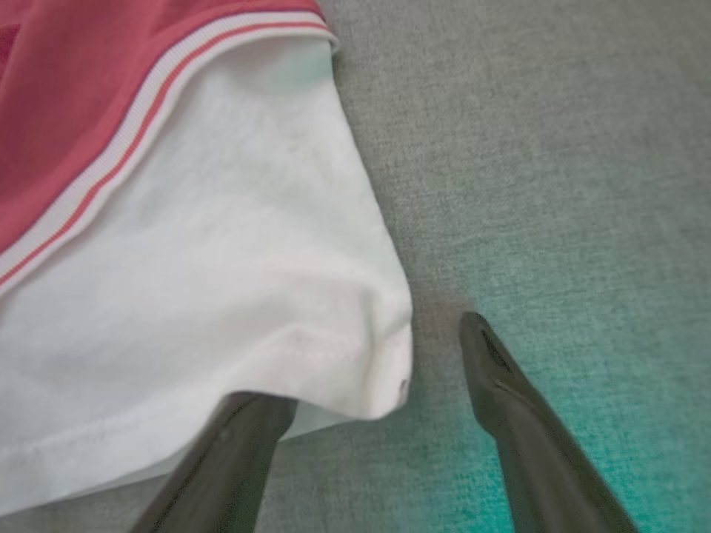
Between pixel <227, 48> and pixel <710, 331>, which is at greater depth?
pixel <227, 48>
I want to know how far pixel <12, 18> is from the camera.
14.5cm
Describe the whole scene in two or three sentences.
A white piece of fabric lies on a grey woven surface, with a red piece edged in striped trim at the upper left. Two dark gripper fingers reach in from the bottom, and the left one is partly covered by the white fabric. A teal glow tints the lower right of the surface.
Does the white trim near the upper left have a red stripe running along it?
Yes, it does.
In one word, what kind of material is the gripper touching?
Cloth
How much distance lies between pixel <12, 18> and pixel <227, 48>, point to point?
10.4cm
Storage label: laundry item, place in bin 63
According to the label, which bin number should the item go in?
The item should go in bin 63.
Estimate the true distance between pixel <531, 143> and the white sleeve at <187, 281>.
10.7cm
